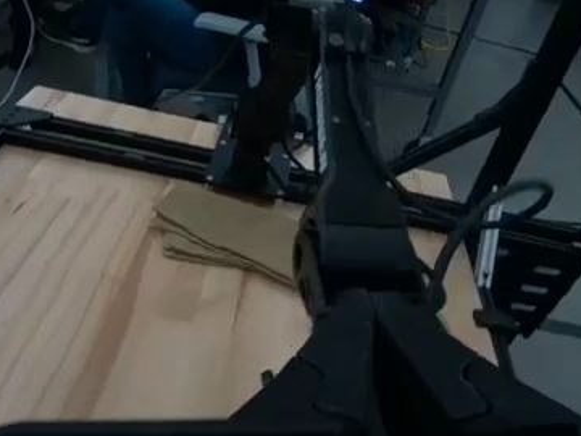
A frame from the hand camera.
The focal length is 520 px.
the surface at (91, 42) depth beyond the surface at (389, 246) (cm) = 182.2
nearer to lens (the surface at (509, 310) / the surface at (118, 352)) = surface at (118, 352)
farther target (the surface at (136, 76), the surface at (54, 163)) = surface at (136, 76)
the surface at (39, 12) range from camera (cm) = 232.1
